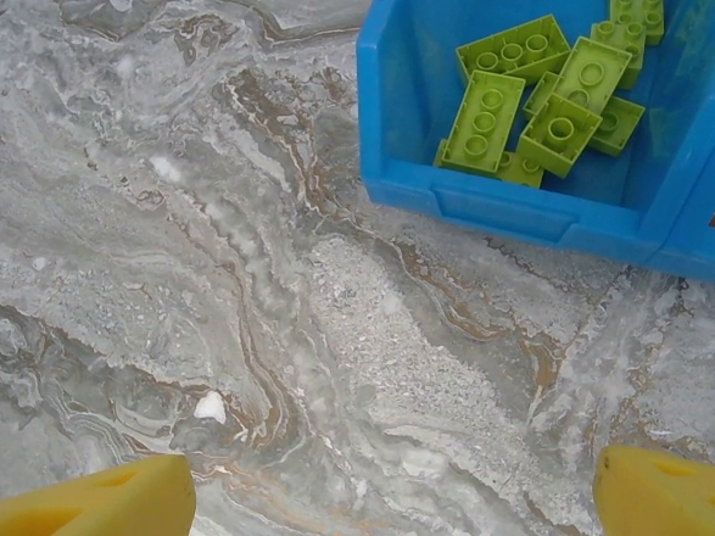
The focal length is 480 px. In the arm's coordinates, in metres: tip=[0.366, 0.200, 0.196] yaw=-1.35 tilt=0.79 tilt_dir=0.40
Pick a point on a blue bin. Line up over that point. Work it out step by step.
Blue bin: at (642, 206)
Where the gripper would land: (450, 460)
Error right in the picture ≈ 0.101 m
Error up in the picture ≈ 0.114 m
Picture right, in the arm's axes = (cos(yaw), sin(yaw)) = (cos(-1.35), sin(-1.35)) = (0.219, -0.976)
Picture up, in the arm's axes = (-sin(yaw), cos(yaw)) = (0.976, 0.219)
Move = error right × picture right + error up × picture up = 0.101 × (0.219, -0.976) + 0.114 × (0.976, 0.219) = (0.133, -0.074) m
Target = tip + move = (0.366, 0.200) + (0.133, -0.074) = (0.499, 0.126) m
Length of the move = √(0.133² + (-0.074)²) = 0.152 m
Lined up already (within 0.02 m)? 0.152 ≥ 0.02, so no
